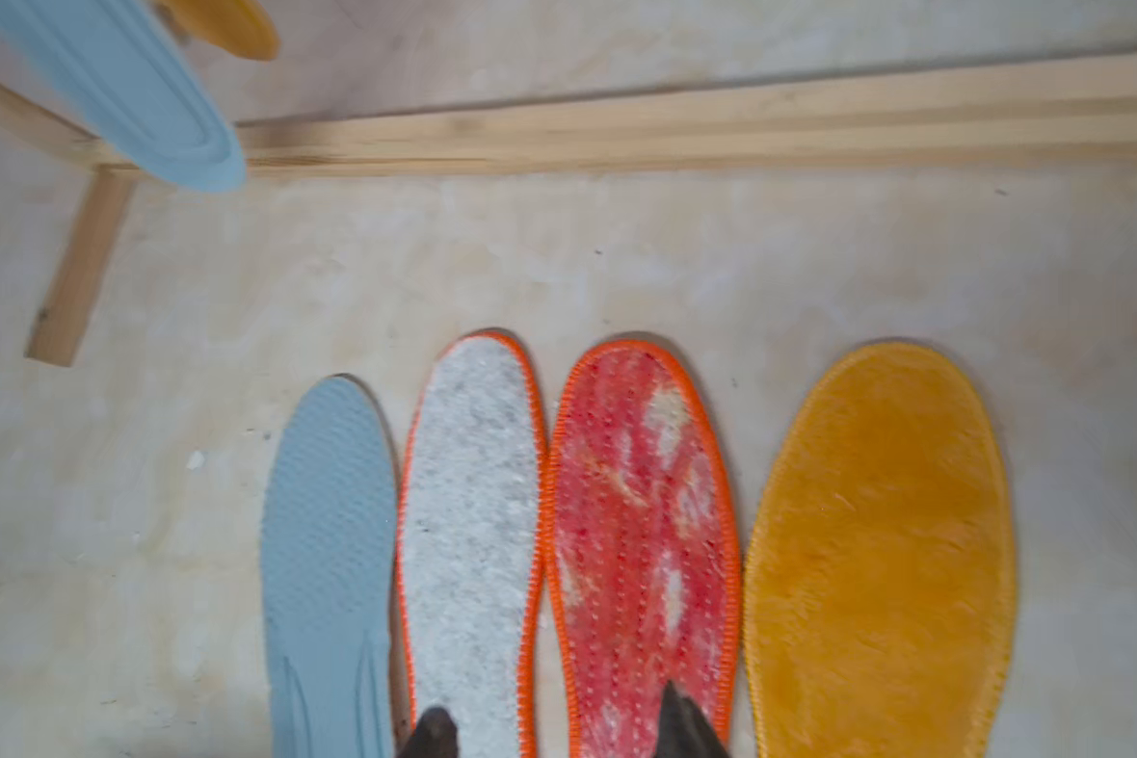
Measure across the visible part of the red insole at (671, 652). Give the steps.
Real span ≈ 6.5 cm
Endpoints: (562, 656), (735, 650)
Span in the image = √((735 − 562)² + (656 − 650)²) = 173 px
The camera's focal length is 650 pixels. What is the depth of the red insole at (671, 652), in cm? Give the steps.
Distance from the camera = focal length × real span / span in the image = 650 × 6.5 / 173 = 24.4 cm
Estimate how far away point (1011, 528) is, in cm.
20.4
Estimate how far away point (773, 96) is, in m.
0.236
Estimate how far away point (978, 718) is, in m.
0.195
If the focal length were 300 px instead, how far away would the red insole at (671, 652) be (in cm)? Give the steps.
Distance from the camera = focal length × real span / span in the image = 300 × 6.5 / 173 = 11.3 cm
